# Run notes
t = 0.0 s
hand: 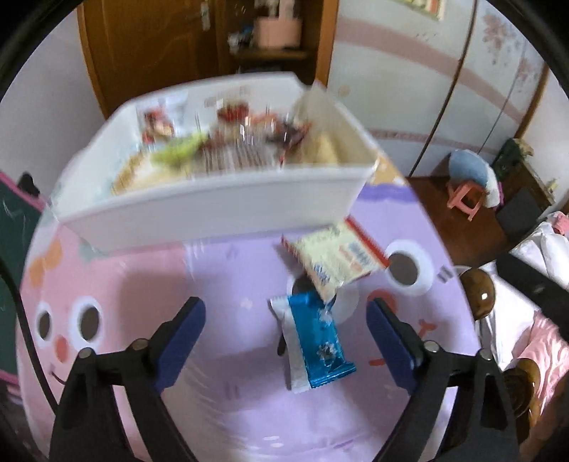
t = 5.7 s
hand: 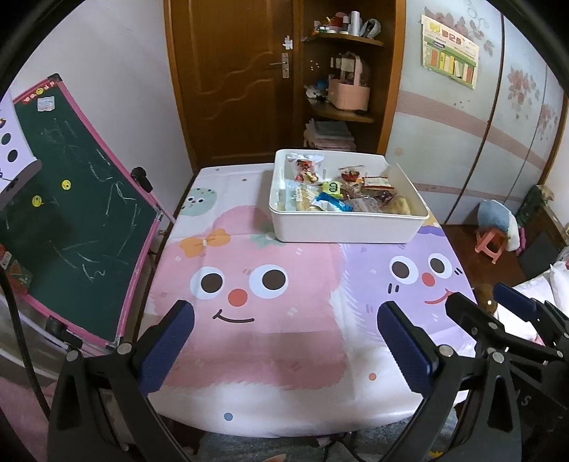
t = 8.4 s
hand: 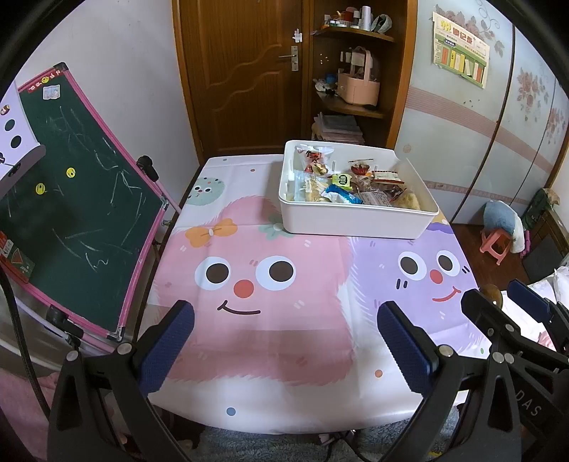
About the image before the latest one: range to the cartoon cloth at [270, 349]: 29.9 cm
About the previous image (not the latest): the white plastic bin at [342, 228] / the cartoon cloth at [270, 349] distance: 24.2 cm
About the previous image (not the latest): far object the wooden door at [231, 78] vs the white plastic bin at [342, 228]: the wooden door
